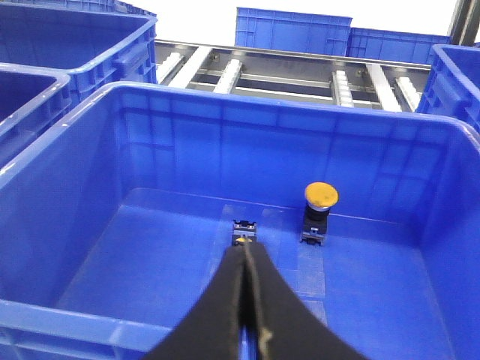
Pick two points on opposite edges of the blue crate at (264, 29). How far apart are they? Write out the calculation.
Actual size ~ 34.4 cm
Opposite edges: (236, 26), (347, 36)
Apparent size = sqrt((347 - 236)**2 + (36 - 26)**2) = 111 px
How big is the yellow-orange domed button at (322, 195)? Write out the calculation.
Actual size ~ 3.6 cm
Opposite edges: (305, 195), (337, 195)
Apparent size = 337 - 305 = 32 px
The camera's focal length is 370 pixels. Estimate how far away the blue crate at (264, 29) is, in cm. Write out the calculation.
Depth = focal length * actual size / apparent size = 370 * 34.4 / 111 = 114.7 cm
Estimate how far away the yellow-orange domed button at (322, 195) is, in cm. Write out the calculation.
Depth = focal length * actual size / apparent size = 370 * 3.6 / 32 = 41.6 cm
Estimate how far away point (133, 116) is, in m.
0.461
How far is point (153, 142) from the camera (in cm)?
47.8
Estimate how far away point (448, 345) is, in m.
0.358
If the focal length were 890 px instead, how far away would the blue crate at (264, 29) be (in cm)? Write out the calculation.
Depth = focal length * actual size / apparent size = 890 * 34.4 / 111 = 275.8 cm
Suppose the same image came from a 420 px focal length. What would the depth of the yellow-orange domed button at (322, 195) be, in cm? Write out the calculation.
Depth = focal length * actual size / apparent size = 420 * 3.6 / 32 = 47.2 cm
